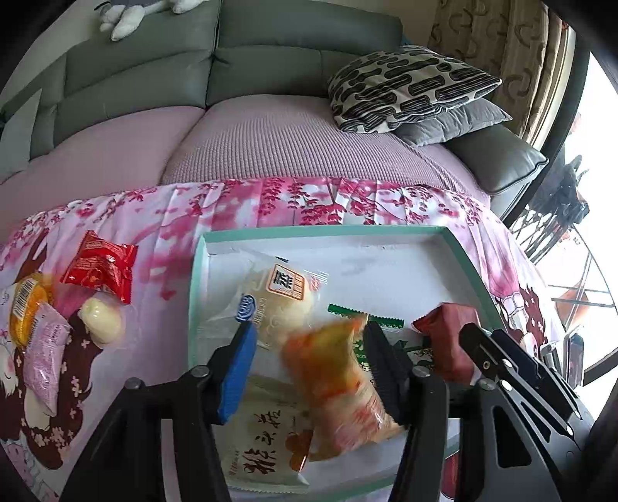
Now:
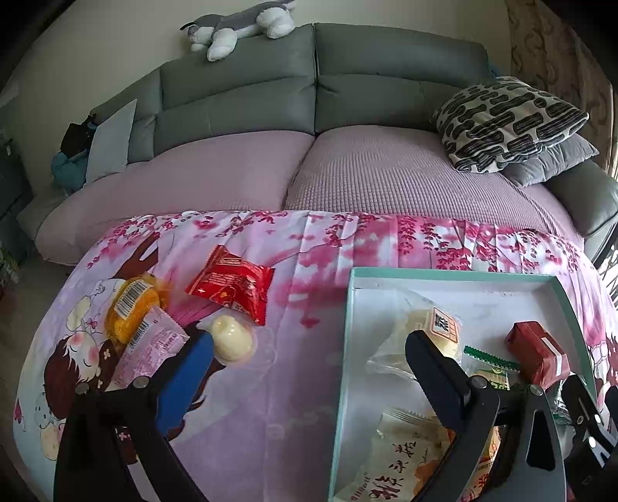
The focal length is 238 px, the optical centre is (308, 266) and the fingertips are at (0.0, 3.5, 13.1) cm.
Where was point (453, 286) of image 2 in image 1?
[317, 242]
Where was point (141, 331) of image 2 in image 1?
[34, 329]
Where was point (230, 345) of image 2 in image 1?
[99, 327]
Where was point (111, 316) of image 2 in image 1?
[12, 321]
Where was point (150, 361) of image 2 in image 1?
[44, 356]
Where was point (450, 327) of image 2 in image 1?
[296, 283]
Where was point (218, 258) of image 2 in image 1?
[85, 243]
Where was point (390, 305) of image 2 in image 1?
[242, 268]
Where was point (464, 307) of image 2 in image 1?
[330, 263]
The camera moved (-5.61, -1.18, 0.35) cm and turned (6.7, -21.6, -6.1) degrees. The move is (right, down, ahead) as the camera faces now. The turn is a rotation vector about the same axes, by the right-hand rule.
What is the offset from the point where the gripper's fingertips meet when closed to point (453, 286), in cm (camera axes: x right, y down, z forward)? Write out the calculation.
Match in image 1: (317, 242)
Lens distortion: too large to triangulate
Depth ≈ 21.7 cm
Right of the camera ≈ 15.4 cm
Down from the camera ≈ 2.1 cm
Offset = (right, down, depth) − fingertips = (15.4, 2.1, 21.7) − (0.0, 3.5, 13.1) = (15.4, -1.4, 8.6) cm
Between the fingers? no
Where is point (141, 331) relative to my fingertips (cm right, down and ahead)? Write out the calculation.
Match in image 1: (34, 329)
Lens distortion: too large to triangulate
Depth ≈ 17.9 cm
Right of the camera ≈ -15.8 cm
Down from the camera ≈ 6.3 cm
Offset = (right, down, depth) − fingertips = (-15.8, 6.3, 17.9) − (0.0, 3.5, 13.1) = (-15.8, 2.8, 4.8) cm
Between the fingers? no
